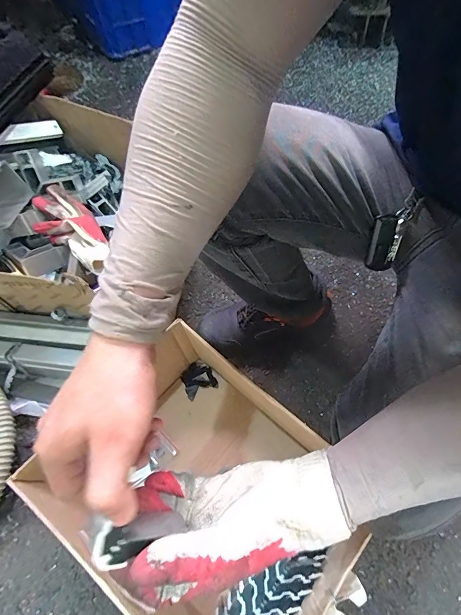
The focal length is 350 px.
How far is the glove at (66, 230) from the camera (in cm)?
70.0
